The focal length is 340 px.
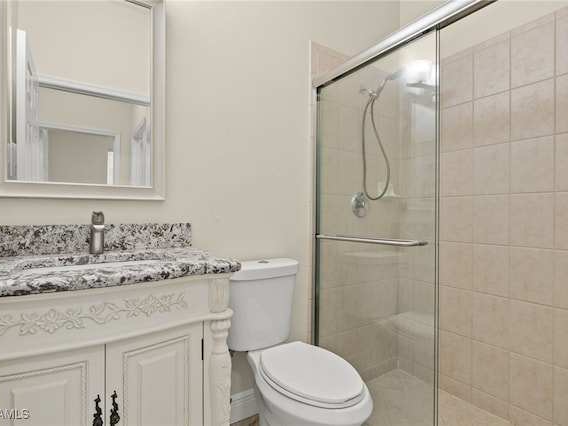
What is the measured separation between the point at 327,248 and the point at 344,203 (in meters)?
0.28

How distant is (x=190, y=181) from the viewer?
4.90 feet

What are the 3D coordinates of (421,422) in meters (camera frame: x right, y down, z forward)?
(0.56, 0.85, 1.37)

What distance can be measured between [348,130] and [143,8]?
1.06 meters

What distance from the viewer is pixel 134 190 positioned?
53.2 inches

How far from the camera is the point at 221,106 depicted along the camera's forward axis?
5.17 ft

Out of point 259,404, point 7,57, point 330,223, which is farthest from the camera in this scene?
point 330,223

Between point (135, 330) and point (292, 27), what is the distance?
1.66 m

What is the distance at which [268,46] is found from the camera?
5.69 ft

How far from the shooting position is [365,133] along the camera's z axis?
5.39 feet

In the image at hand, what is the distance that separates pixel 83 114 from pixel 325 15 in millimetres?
1446

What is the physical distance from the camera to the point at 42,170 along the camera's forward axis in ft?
3.92

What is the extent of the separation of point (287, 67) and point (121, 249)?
123 centimetres

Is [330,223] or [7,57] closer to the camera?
[7,57]

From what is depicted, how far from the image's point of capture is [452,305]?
1988 mm

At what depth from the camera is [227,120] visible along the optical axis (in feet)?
5.23

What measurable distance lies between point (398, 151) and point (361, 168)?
239 millimetres

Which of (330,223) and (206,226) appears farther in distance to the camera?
(330,223)

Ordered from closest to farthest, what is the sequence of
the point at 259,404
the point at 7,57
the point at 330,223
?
the point at 7,57
the point at 259,404
the point at 330,223

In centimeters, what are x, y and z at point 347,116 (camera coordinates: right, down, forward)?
(33, -49, 174)

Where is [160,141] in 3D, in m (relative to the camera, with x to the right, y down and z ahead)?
(-0.51, -0.30, 1.40)

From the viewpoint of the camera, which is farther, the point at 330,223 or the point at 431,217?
the point at 330,223

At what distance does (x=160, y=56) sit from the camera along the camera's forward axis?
1.39 m
